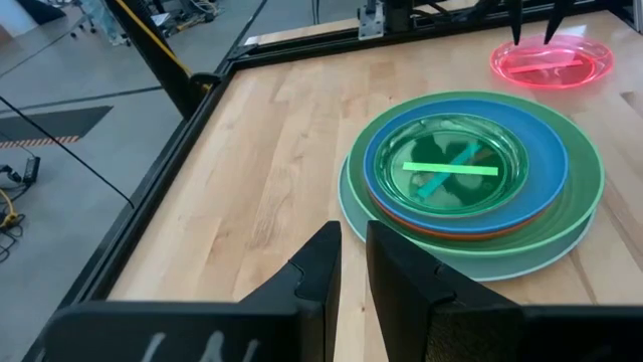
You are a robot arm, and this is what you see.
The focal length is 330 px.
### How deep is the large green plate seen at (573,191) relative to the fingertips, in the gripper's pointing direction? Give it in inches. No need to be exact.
7 inches or so.

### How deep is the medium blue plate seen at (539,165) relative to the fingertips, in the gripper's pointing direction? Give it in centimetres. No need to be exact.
Approximately 21 centimetres.

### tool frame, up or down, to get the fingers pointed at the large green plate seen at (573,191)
For pointing at the large green plate seen at (573,191), the required vertical shift in the gripper's own frame is down.

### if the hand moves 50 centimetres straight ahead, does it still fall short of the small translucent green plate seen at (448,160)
No

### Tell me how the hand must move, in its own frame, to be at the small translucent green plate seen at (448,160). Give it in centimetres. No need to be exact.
Measured from the fingertips in the tool frame, the small translucent green plate seen at (448,160) lies 13 centimetres right, 5 centimetres down and 27 centimetres forward.

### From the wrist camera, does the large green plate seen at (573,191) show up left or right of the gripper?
Right, I think.

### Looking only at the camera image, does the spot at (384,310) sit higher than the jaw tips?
No.

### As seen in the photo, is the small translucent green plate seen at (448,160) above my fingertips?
Yes.

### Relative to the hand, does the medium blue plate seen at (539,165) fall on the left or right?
Right.

